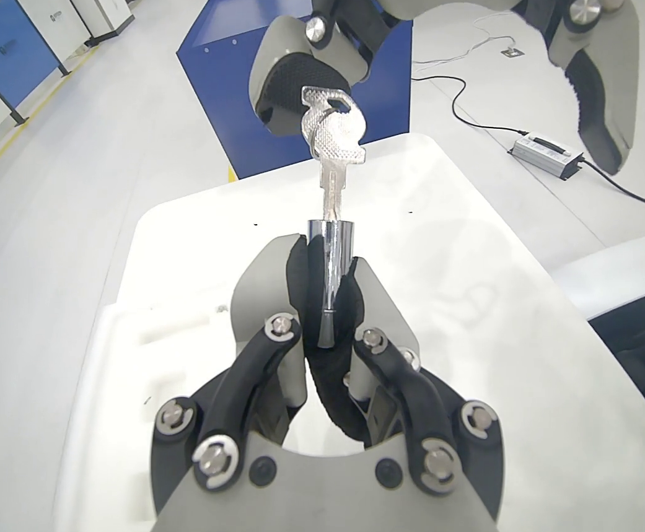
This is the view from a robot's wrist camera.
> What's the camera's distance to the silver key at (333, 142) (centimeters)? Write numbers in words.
Twelve centimetres
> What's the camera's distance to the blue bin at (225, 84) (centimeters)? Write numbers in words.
Fifty-three centimetres
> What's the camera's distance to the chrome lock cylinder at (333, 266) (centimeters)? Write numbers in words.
Eleven centimetres
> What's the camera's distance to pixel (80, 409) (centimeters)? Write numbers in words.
Thirty-two centimetres
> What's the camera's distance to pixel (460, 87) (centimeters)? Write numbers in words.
One hundred eighty-five centimetres
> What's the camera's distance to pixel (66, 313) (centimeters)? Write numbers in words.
One hundred thirty-one centimetres
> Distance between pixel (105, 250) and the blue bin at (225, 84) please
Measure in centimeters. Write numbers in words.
One hundred thirty-nine centimetres
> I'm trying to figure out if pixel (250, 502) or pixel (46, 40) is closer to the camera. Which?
Pixel (250, 502)
